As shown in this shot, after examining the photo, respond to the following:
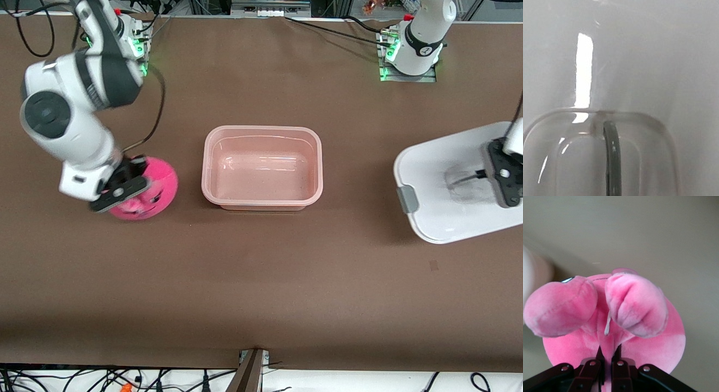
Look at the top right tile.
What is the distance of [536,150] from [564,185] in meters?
0.026

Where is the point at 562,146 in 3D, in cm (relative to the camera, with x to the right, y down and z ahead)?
(-3.5, 2.9, 19.6)

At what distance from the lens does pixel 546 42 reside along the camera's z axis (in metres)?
0.194

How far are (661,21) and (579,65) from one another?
0.180 ft

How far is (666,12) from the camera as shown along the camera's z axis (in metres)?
0.197

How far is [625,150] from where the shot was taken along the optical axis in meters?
0.196

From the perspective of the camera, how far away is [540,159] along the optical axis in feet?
0.638

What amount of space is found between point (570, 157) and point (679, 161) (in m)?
0.065

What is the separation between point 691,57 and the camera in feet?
0.653

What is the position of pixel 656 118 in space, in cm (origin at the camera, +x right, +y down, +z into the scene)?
(2.2, 1.3, 20.0)

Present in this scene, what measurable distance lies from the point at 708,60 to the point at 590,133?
0.270 feet

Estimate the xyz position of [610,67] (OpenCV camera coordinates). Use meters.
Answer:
(-0.006, -0.018, 0.198)

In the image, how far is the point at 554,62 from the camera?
0.195 metres

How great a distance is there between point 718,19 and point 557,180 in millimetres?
134

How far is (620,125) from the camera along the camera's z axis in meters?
0.198

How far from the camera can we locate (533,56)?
19.4cm

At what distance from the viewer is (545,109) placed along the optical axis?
19.7cm
